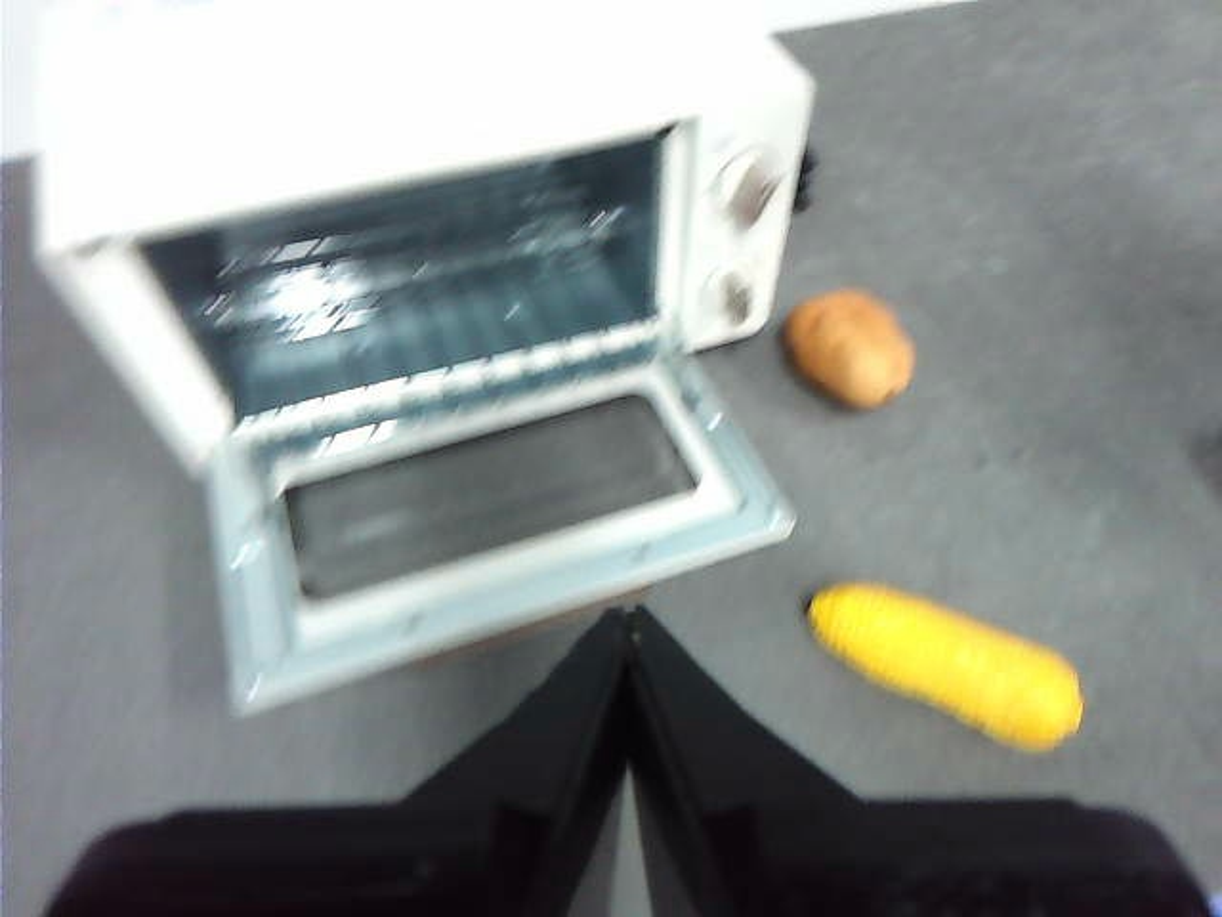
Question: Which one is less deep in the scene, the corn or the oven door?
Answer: the corn

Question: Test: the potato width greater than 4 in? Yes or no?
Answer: no

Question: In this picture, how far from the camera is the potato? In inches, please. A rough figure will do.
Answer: about 21 in

